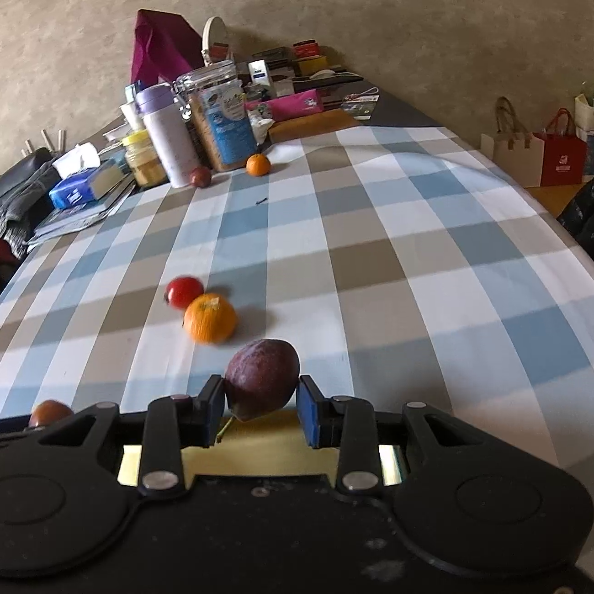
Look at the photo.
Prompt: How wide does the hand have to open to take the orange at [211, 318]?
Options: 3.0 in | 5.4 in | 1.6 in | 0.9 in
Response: 1.6 in

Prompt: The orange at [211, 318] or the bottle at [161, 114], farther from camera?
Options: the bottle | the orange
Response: the bottle

